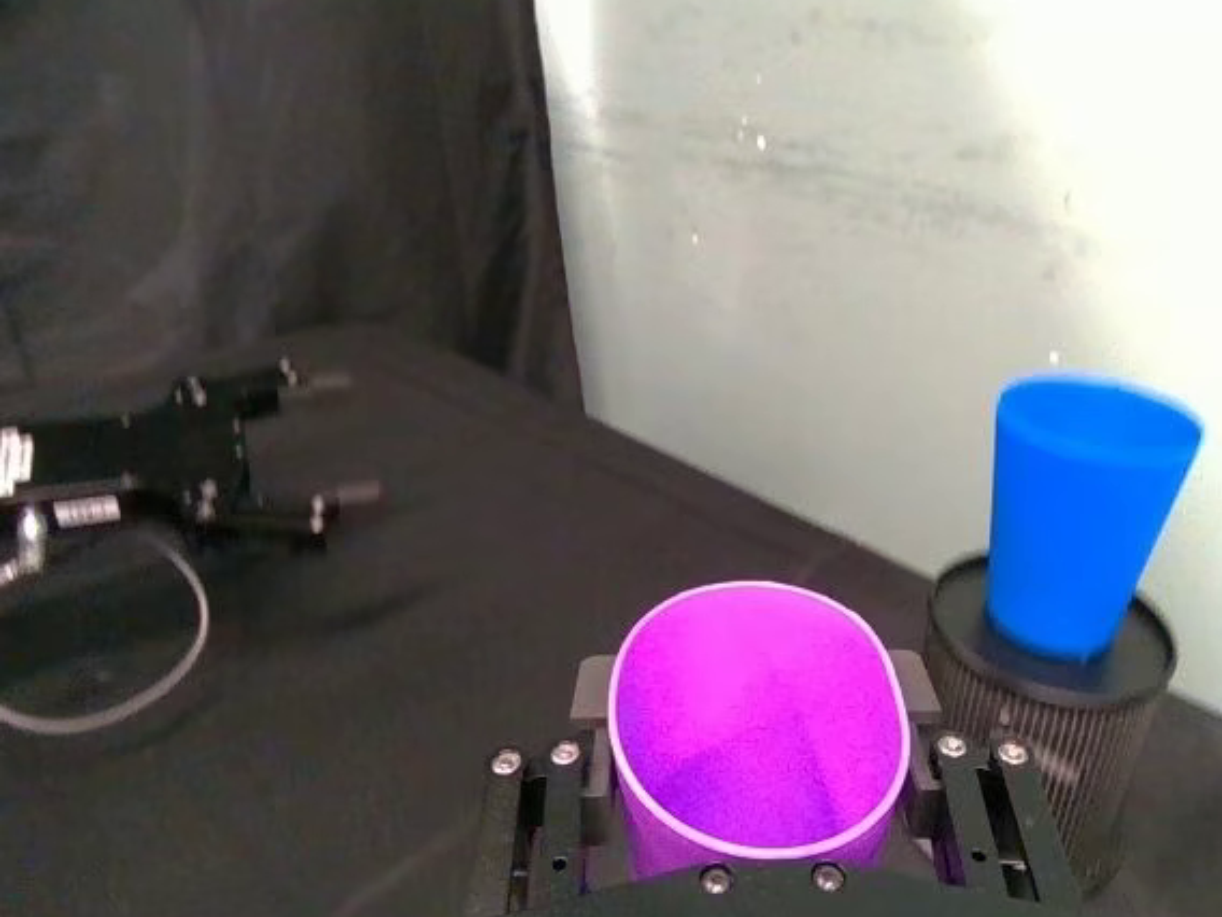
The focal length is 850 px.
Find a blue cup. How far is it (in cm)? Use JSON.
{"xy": [1055, 453], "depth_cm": 25.5}
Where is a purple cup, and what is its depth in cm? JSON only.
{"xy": [758, 722], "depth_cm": 16.9}
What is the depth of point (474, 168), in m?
0.928
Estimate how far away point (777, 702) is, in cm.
16.7
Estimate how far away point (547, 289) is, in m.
1.014
